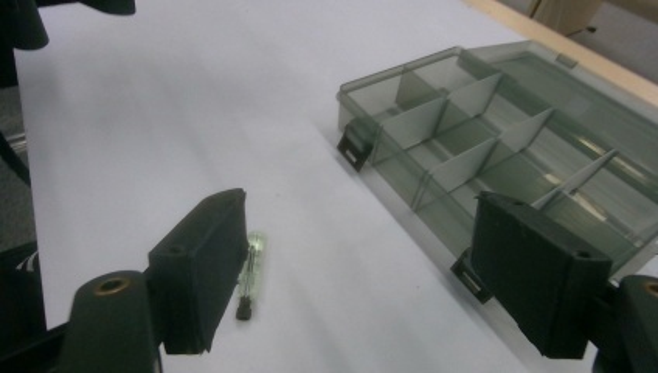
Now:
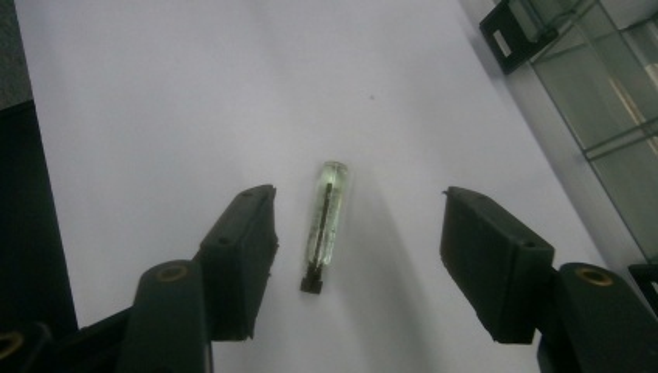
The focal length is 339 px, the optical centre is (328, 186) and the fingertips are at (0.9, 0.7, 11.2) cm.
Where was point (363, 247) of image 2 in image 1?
[282, 291]
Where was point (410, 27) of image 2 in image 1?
[296, 152]
